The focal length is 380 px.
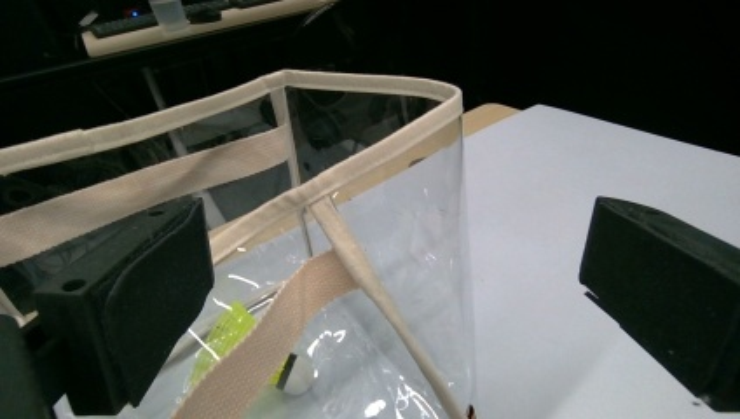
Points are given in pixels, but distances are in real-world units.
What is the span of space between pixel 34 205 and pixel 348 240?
0.181 meters

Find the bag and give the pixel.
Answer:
(411, 227)

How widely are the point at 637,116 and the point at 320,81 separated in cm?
102.9

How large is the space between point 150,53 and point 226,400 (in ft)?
3.108

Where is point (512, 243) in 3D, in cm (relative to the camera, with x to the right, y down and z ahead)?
(14.6, 3.4, 38.8)

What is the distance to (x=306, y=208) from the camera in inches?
6.97

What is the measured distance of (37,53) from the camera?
116.0 centimetres

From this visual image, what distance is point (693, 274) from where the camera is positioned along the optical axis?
0.214 ft

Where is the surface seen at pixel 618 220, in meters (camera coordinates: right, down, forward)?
(0.053, 0.002, 0.080)

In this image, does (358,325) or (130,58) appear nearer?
(358,325)

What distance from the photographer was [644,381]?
0.872 ft

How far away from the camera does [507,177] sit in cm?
48.2

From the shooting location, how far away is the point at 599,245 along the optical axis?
0.086 m

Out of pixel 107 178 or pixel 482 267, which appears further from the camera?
pixel 482 267

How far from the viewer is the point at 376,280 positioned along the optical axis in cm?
17.6

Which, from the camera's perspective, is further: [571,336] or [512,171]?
[512,171]

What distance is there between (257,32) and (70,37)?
28.28 inches

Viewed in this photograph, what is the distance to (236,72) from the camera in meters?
1.467
